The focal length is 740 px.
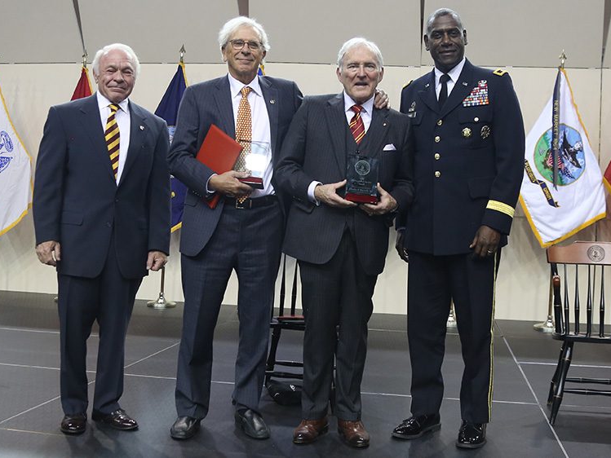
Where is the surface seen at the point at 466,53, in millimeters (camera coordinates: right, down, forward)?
(1491, -1632, 6935)

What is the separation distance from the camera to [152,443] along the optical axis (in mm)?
3038

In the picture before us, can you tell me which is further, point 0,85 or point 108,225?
point 0,85

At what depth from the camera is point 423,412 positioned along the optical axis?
3284 millimetres

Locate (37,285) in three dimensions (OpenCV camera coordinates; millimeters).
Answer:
(-2788, 591, 7640)

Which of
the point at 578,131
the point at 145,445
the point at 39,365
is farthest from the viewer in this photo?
the point at 578,131

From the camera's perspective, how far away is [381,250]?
10.2 ft

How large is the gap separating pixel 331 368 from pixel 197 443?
64 centimetres

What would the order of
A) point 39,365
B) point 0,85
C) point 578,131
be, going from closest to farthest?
point 39,365 < point 578,131 < point 0,85

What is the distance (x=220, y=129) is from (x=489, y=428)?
185 cm

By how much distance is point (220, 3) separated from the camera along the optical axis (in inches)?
279

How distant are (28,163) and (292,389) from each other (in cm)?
438

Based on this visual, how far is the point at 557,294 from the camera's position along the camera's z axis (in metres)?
3.71

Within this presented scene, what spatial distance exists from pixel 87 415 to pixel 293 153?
5.16ft

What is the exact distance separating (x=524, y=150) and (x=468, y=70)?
42 centimetres

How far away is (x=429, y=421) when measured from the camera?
3.32 metres

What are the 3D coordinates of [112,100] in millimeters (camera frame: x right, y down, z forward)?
(-855, -570, 3265)

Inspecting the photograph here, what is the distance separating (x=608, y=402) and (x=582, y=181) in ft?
8.70

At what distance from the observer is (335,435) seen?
322 cm

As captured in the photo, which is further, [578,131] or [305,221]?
[578,131]

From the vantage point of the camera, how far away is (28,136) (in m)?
7.49

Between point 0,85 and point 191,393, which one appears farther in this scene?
point 0,85

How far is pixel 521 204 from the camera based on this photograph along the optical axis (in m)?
6.43
